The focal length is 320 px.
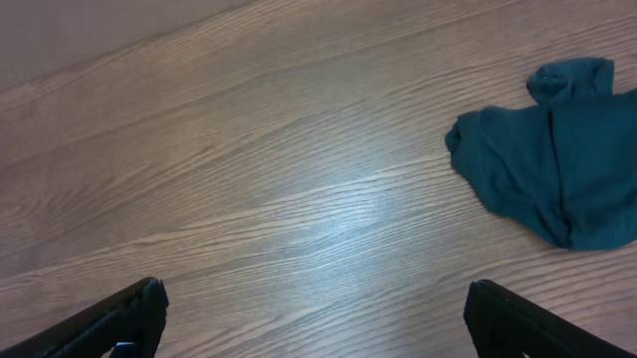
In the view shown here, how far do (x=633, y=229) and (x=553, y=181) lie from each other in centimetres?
8.9

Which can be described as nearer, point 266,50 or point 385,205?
point 385,205

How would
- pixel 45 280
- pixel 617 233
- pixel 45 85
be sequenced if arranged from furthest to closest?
pixel 45 85
pixel 45 280
pixel 617 233

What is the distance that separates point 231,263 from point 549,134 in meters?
0.477

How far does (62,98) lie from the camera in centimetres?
61.5

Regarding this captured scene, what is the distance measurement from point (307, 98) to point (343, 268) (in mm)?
271

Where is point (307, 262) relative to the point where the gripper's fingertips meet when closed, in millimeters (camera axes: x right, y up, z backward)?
(-12, -87, -370)

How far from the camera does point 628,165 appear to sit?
38.2cm

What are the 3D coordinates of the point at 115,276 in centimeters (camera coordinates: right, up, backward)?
(-31.8, -15.8, -51.0)

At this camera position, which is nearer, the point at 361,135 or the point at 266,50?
the point at 361,135

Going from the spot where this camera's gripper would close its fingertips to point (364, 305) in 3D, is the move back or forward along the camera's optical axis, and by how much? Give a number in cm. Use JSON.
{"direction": "forward", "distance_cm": 34.4}

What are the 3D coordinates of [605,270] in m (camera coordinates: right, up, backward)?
(0.362, -0.117, -0.399)

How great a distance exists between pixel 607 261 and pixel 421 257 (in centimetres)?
22.5

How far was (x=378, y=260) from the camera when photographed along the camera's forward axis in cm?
44.9

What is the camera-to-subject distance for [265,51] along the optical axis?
563 millimetres

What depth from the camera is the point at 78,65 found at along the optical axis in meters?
0.628

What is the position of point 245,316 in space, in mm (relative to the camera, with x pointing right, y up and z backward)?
(-101, -200, -462)

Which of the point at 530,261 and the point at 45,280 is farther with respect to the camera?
the point at 45,280

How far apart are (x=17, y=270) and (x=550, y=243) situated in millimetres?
803

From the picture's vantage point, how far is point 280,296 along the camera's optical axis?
460 mm

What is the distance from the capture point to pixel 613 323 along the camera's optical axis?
1.265 ft

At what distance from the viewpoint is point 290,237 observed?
0.478m

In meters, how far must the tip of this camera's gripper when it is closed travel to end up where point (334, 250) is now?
0.375

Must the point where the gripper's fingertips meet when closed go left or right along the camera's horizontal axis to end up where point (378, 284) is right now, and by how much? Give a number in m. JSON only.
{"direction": "right", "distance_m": 0.087}

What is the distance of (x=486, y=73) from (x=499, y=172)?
164 millimetres

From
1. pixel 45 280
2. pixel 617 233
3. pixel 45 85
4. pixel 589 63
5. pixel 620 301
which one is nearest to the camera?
pixel 617 233

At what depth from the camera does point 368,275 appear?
1.464 feet
